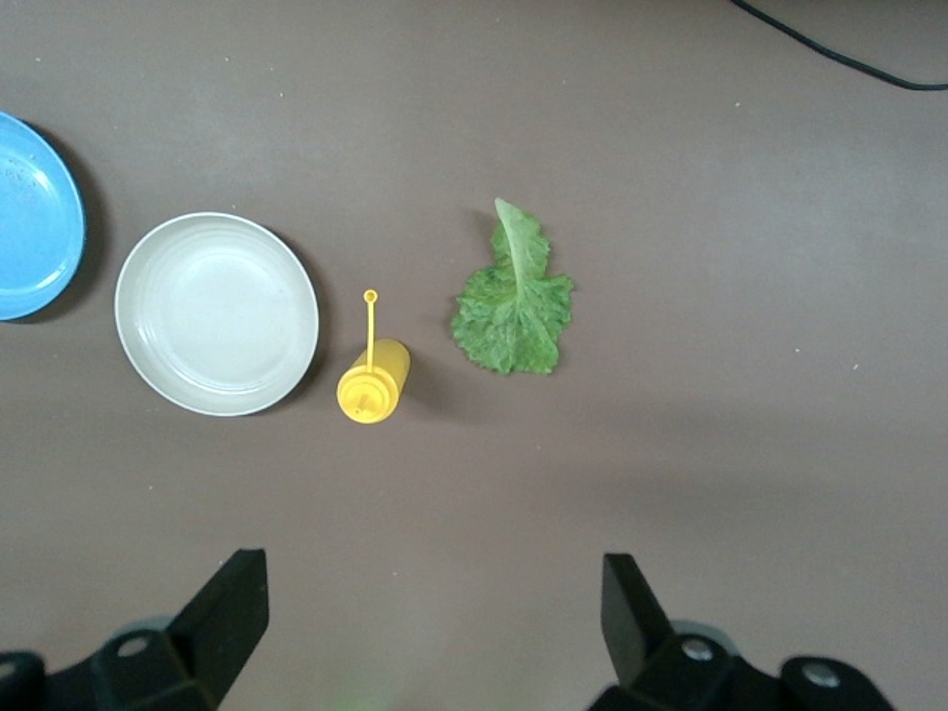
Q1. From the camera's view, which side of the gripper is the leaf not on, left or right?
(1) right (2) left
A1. (2) left

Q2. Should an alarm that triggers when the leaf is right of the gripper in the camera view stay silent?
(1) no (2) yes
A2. (1) no

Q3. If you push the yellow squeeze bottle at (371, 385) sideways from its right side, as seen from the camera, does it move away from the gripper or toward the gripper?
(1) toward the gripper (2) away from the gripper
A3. (2) away from the gripper

